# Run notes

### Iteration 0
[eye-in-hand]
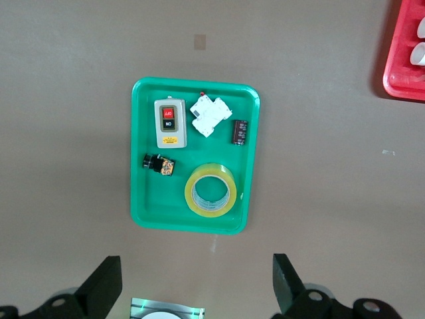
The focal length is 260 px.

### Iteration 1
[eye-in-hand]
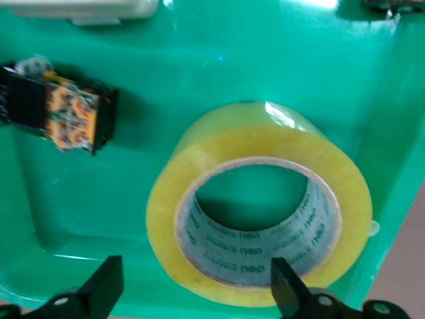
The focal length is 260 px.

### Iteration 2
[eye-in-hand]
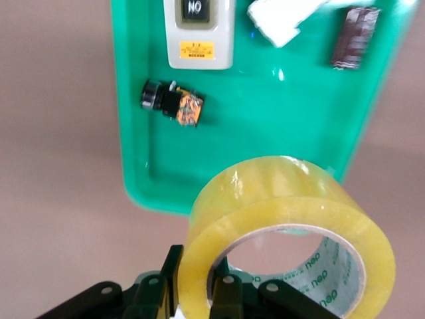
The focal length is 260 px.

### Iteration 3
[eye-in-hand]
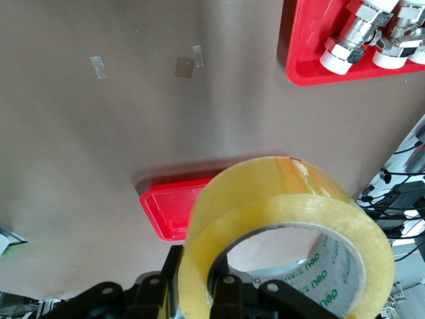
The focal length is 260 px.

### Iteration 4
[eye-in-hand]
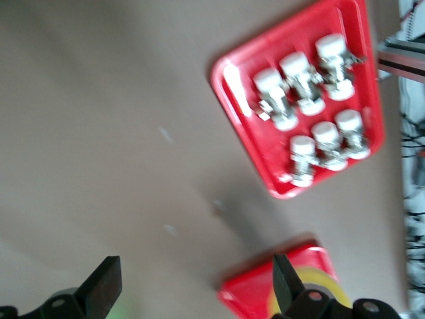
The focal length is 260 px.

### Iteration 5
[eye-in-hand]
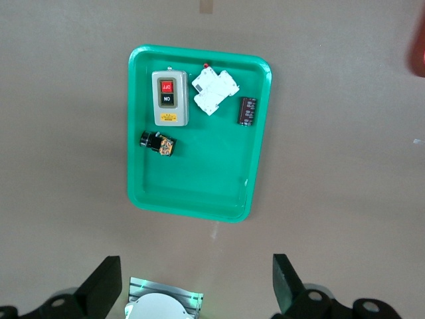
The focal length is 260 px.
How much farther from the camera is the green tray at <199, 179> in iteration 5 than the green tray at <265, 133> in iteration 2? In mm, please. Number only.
244
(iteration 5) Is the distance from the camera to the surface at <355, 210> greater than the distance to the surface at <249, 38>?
yes
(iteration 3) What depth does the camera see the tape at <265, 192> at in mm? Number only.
111
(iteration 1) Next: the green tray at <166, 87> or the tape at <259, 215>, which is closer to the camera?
green tray
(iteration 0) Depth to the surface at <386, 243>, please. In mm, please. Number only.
621
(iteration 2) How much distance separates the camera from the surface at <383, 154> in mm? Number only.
310
